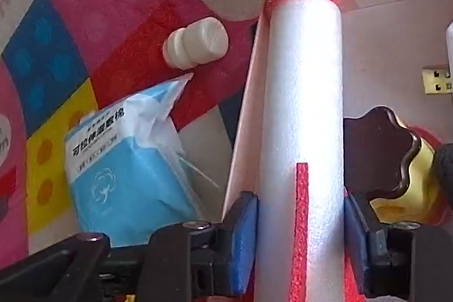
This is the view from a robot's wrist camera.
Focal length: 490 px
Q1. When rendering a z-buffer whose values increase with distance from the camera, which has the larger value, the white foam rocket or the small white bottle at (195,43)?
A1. the small white bottle

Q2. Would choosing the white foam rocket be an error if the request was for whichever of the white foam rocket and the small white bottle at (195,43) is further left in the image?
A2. yes

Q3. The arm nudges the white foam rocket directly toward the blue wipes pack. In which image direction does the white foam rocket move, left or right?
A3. left

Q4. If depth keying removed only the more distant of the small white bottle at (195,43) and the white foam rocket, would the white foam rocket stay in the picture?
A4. yes

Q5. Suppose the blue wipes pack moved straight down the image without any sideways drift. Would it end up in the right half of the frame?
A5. no

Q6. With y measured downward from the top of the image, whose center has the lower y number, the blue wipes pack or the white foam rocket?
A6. the white foam rocket

